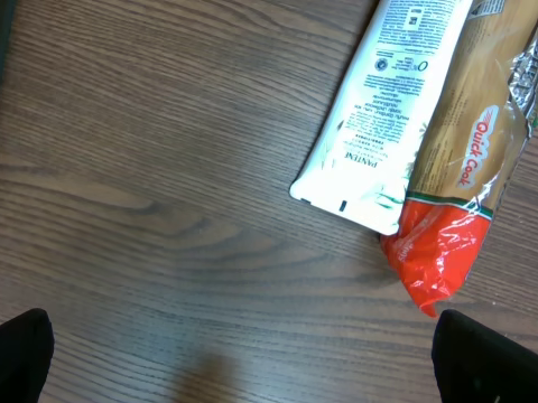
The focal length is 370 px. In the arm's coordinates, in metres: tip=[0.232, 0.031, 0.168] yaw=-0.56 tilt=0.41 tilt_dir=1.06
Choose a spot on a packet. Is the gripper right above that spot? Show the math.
Packet: pixel (483, 124)
Going straight down, the gripper lands at: (240, 236)
Gap right in the picture ≈ 0.141 m
Gap up in the picture ≈ 0.075 m
Picture right, in the arm's axes = (cos(yaw), sin(yaw)) = (cos(-0.56), sin(-0.56)) = (0.847, -0.531)
Picture up, in the arm's axes = (-sin(yaw), cos(yaw)) = (0.531, 0.847)
Move = gap right · picture right + gap up · picture up = 0.141 · (0.847, -0.531) + 0.075 · (0.531, 0.847) = (0.159, -0.011) m
New position = tip + move = (0.232, 0.031) + (0.159, -0.011) = (0.391, 0.020) m
Distance to move = √(0.159² + (-0.011)²) = 0.159 m
Lined up (within 0.02 m)? 0.159 ≥ 0.02, so no
